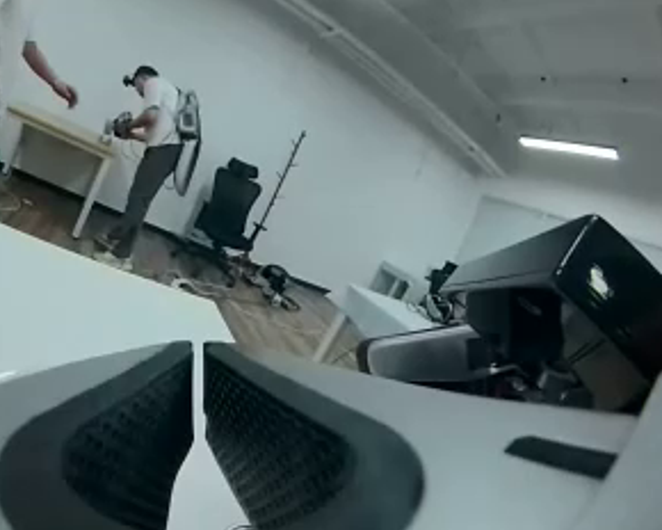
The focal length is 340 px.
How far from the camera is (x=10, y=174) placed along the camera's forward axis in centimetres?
218.4

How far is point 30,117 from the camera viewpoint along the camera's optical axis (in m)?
1.54

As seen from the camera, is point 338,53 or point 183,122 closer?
point 183,122

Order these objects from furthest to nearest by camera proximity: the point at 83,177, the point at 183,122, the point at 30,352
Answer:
the point at 83,177 → the point at 183,122 → the point at 30,352

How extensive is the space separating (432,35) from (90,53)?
4.08 m

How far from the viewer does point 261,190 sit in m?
3.35

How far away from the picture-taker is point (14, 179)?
7.181 feet

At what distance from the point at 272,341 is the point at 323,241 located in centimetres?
209.3

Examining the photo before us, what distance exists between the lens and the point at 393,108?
4.31 meters

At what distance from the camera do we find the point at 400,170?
15.386 ft

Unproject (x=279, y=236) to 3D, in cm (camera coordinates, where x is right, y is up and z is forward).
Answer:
(-58.7, 32.6, 409.9)

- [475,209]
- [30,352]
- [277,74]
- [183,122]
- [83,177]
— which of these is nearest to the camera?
[30,352]

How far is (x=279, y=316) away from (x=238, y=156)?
5.587 ft

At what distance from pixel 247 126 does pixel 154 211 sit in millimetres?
1356

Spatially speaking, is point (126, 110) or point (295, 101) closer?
point (126, 110)

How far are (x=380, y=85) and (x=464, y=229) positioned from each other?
9.456 ft

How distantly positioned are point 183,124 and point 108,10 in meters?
1.60

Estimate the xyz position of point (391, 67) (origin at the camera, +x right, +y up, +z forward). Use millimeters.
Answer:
(757, 2009, 3415)

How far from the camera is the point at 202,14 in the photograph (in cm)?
264.6

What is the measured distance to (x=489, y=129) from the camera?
4971 millimetres

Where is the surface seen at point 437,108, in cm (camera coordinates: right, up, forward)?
(134.7, 175.9, 400.2)

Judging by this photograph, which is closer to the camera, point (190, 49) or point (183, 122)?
point (183, 122)

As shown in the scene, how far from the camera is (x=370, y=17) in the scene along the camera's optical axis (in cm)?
333.2
